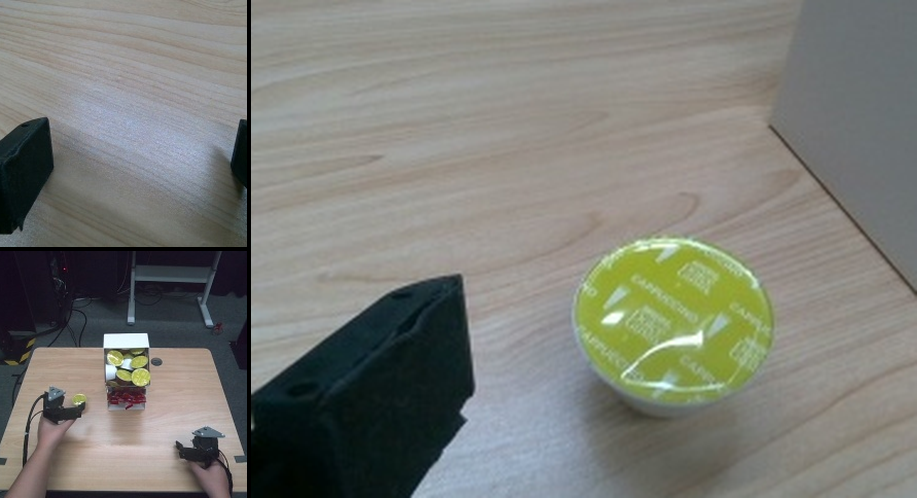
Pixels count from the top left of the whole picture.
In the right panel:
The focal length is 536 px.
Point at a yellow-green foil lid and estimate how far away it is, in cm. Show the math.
Pixel: (674, 319)
Endpoints: (591, 366), (756, 276)
Apparent size = sqrt((756 - 591)^2 + (366 - 276)^2) = 188 px
Physical size ≈ 5.2 cm
Depth = focal length * physical size / apparent size = 536 * 5.2 / 188 = 14.8 cm
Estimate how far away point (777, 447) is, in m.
0.158
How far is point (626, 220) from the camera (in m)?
0.209
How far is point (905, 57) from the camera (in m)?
0.174
